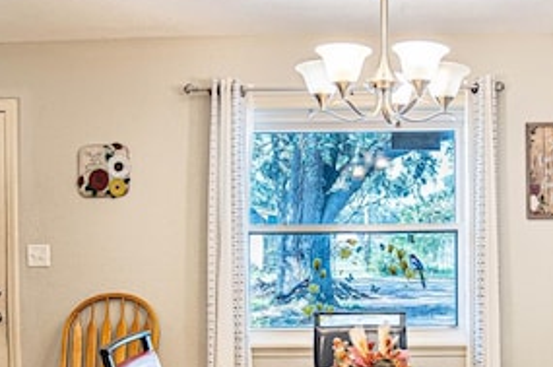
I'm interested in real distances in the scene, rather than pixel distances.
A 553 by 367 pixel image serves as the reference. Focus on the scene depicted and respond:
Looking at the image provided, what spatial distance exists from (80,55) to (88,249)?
3.41 ft

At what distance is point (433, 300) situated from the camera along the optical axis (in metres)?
3.74

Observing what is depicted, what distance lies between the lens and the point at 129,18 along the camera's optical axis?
11.7 feet

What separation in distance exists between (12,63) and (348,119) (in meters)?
1.83

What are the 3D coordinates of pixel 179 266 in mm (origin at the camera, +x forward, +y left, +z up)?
(3734, 509, -453)

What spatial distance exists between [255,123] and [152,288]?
105cm

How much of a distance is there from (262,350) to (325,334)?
0.76m

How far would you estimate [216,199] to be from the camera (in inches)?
143

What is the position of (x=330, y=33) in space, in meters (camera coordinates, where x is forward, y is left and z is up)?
(3.69, -0.30, 0.77)

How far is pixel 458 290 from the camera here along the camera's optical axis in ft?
12.2

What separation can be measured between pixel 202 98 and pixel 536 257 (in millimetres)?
1971

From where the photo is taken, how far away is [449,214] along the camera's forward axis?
377 centimetres

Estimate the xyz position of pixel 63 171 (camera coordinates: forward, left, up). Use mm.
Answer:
(3890, 1127, 47)

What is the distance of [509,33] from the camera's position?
11.8 ft

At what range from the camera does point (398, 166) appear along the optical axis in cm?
383

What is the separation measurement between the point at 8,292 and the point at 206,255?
1.11 meters

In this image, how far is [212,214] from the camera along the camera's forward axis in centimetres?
362

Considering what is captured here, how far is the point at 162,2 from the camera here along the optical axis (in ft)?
10.9
